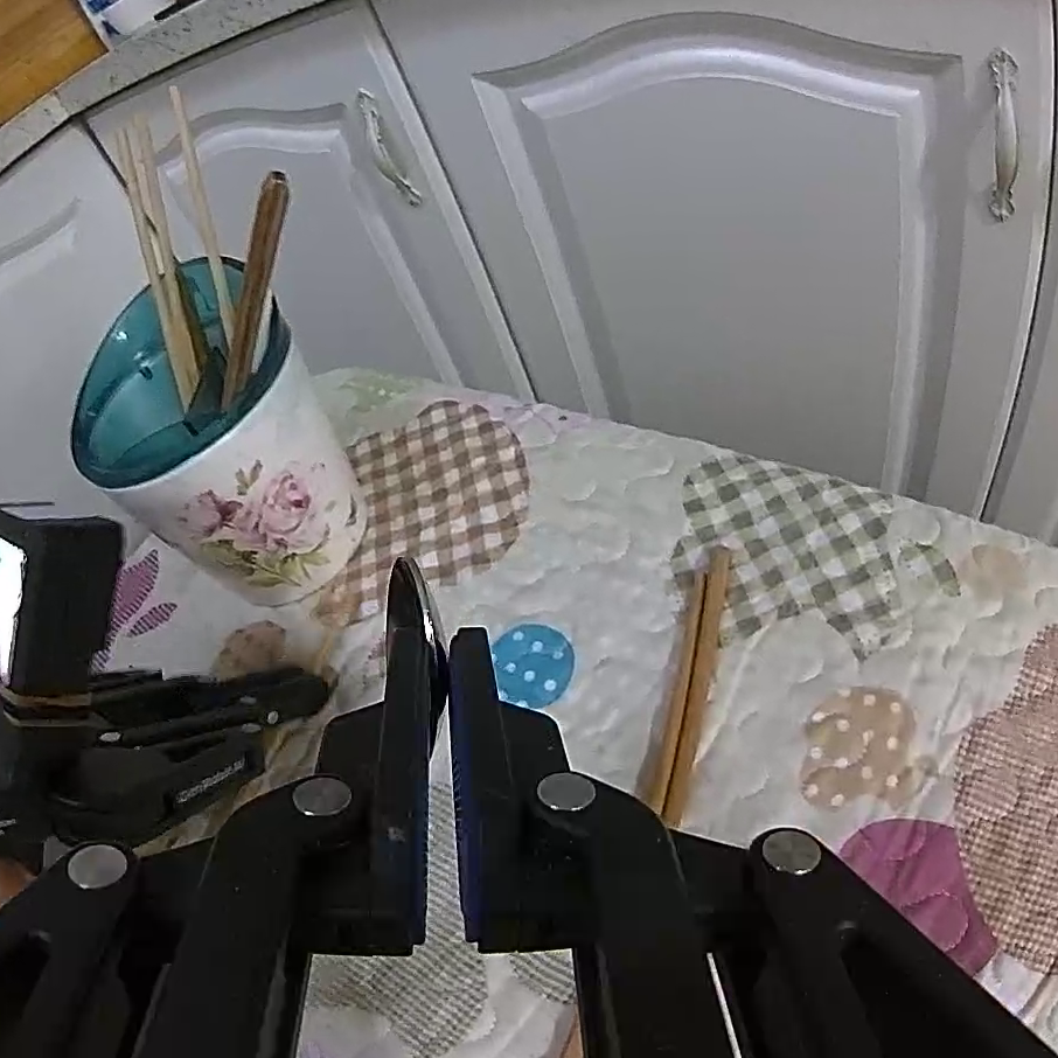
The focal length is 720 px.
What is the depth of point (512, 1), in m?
0.385
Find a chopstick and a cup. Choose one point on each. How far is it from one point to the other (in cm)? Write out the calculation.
Chopstick: at (275, 196), depth ≈ 23.2 cm
Cup: at (255, 491), depth ≈ 30.3 cm
Offset across the image ≈ 10.5 cm
Depth offset = 30.3 - 23.2 = 7.1 cm
Distance = sqrt(offset across the image^2 + depth offset^2) = sqrt(10.5^2 + 7.1^2) = 12.7 cm
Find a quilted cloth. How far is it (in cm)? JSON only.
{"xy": [1008, 729], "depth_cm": 18.0}
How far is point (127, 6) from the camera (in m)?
0.802
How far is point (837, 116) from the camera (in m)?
0.333
